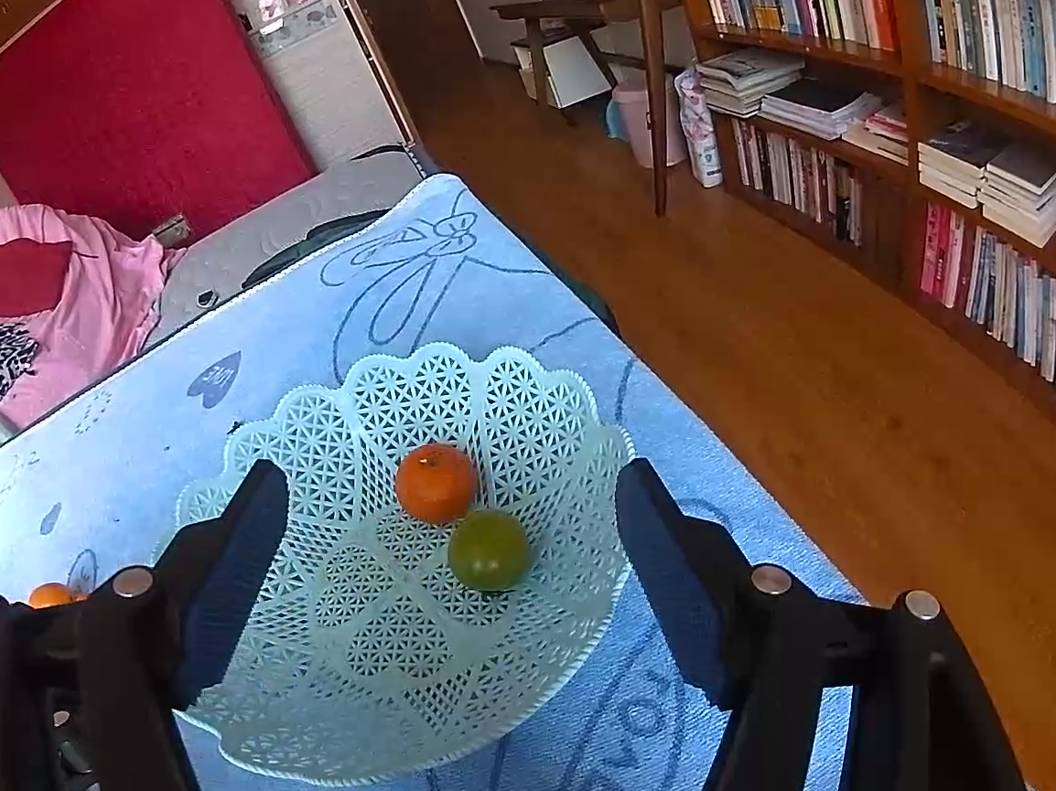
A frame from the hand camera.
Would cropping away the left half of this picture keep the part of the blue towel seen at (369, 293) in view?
No
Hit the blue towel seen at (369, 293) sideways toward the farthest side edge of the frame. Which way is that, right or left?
Right
